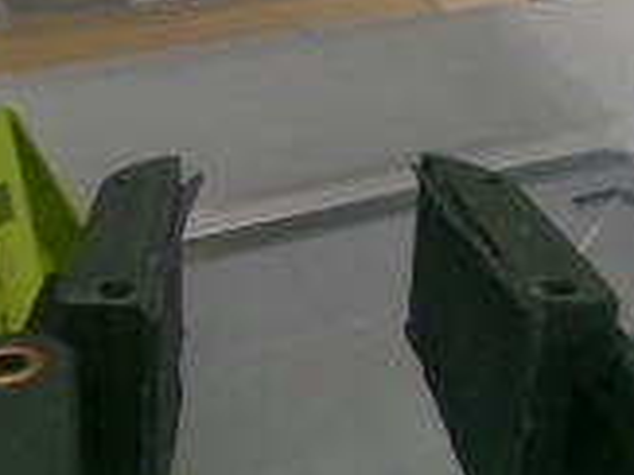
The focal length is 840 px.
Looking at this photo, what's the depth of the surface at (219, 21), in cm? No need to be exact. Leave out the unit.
19
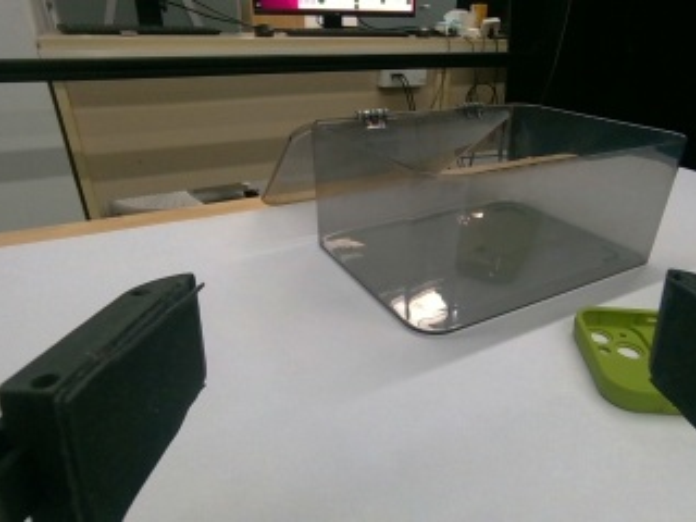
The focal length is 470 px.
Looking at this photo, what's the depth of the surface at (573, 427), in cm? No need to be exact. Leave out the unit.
21
